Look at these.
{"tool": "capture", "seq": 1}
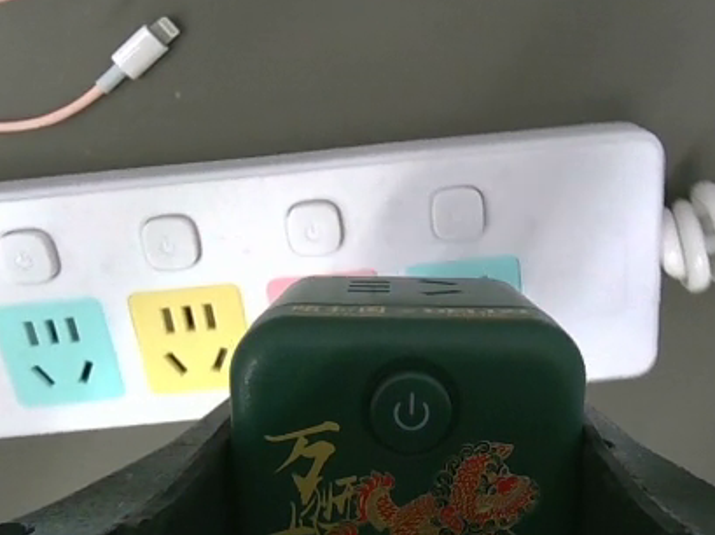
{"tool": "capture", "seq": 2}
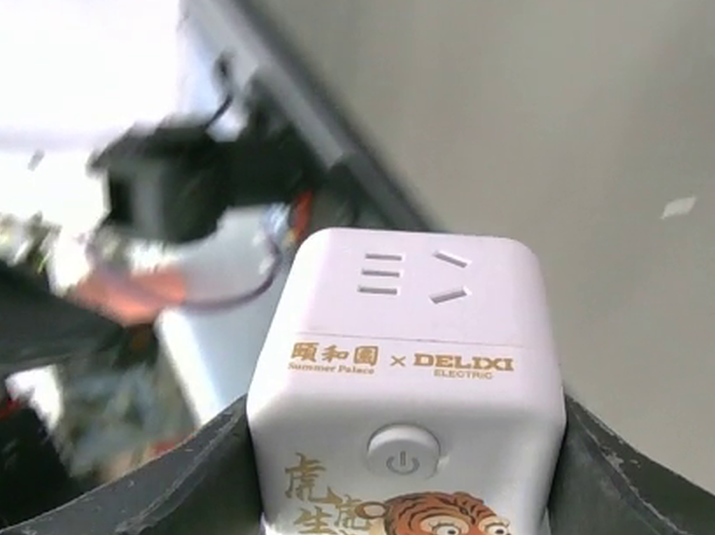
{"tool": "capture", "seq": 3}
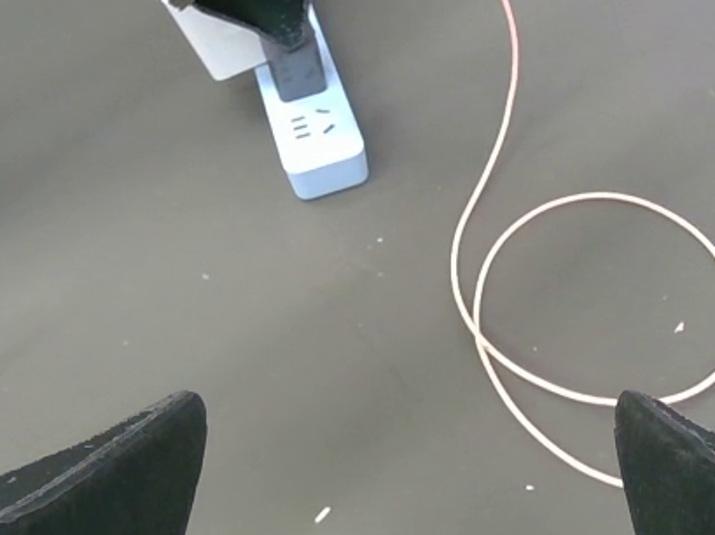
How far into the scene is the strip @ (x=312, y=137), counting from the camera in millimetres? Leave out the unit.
371
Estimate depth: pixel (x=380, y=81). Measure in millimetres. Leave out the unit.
424
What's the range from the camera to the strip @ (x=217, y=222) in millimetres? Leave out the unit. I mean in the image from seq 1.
205
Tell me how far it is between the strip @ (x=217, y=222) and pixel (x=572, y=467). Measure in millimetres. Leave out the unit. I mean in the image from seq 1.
131
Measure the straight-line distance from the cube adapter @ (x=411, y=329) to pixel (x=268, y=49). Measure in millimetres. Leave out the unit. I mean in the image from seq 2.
506
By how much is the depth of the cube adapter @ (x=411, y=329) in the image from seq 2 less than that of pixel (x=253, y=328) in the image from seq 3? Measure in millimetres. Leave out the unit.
222
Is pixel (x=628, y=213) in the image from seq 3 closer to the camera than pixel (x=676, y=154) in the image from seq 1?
no
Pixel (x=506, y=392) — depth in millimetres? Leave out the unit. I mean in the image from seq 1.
107
